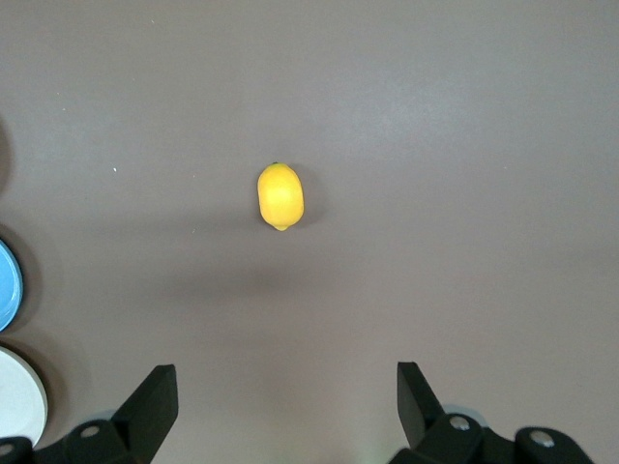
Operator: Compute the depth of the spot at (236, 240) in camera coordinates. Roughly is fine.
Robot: Maybe 57 centimeters.
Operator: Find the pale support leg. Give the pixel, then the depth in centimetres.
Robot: There isn't a pale support leg in this view.
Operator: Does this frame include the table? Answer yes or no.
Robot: yes
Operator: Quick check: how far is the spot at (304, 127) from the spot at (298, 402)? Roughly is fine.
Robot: Best guess: 44 centimeters.
